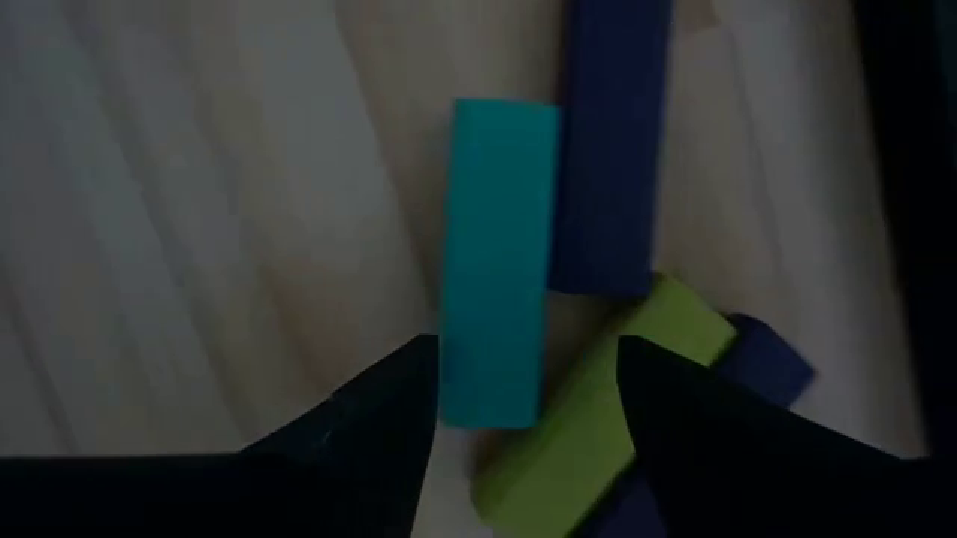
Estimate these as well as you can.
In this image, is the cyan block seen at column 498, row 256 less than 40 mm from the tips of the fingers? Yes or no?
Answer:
Yes
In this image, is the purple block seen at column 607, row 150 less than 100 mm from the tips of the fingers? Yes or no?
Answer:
Yes
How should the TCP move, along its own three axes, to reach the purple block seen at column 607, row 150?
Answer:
Right: 19 mm / up: 43 mm / forward: 19 mm
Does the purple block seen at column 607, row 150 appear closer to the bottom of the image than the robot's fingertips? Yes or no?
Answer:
No
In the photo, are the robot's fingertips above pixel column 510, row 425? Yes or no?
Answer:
Yes
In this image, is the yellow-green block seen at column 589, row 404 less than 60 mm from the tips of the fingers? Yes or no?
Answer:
Yes
